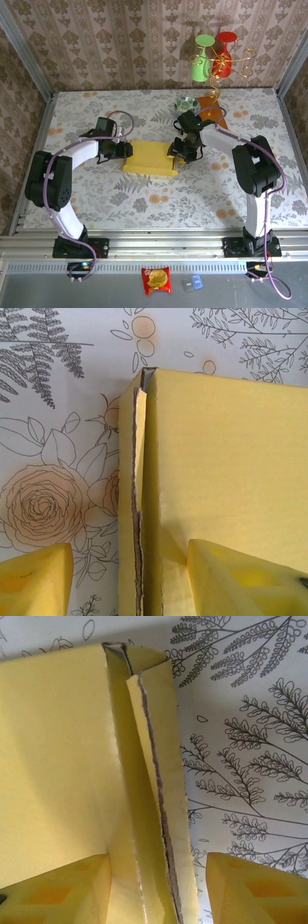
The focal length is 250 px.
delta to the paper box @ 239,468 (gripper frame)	right by 4.5 cm, then up by 2.4 cm, then forward by 2.3 cm
